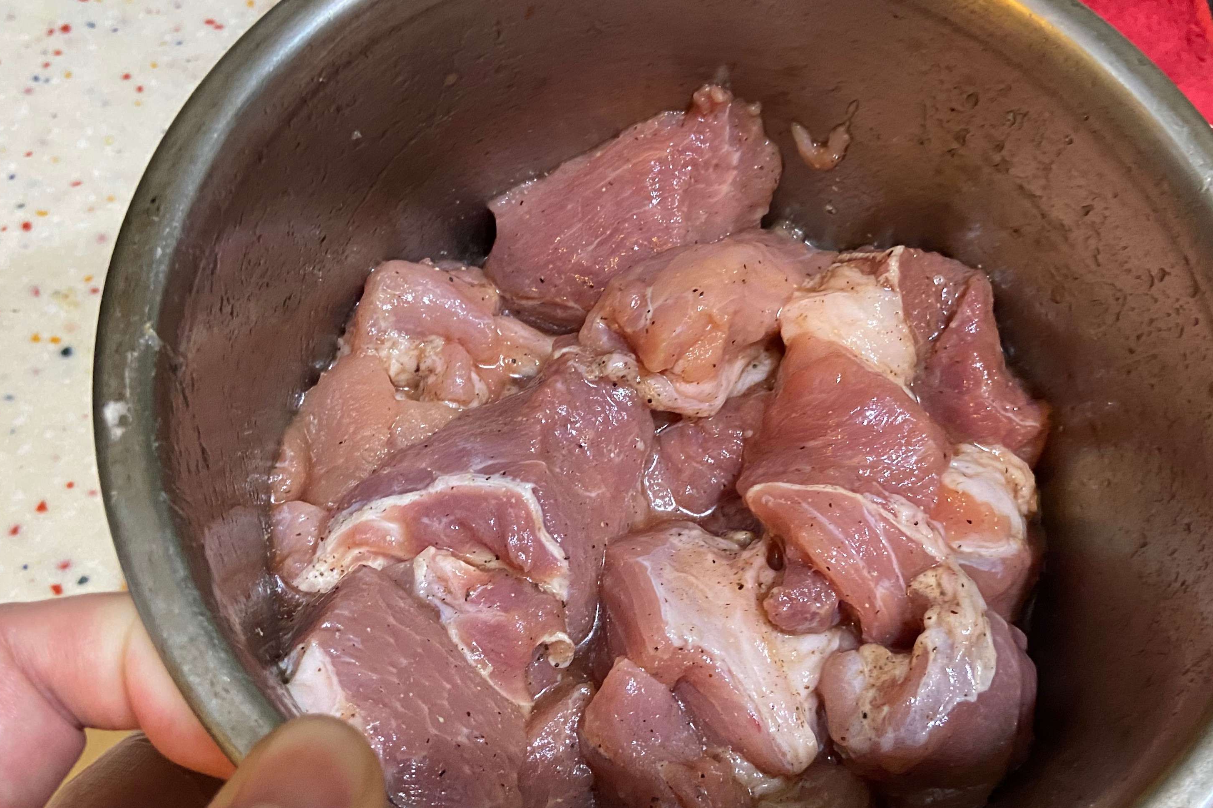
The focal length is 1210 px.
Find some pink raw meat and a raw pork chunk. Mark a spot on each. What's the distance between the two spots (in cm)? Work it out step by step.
Pink raw meat: at (508, 489), depth ≈ 16.8 cm
Raw pork chunk: at (631, 206), depth ≈ 19.9 cm
Gap across the image ≈ 5.1 cm
Depth gap = 19.9 − 16.8 = 3.1 cm
Straight-line distance = √(gap across the image² + depth gap²) = √(5.1² + 3.1²) = 6.0 cm
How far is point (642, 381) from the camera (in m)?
0.188
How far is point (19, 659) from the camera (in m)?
0.152
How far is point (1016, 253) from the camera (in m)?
0.192
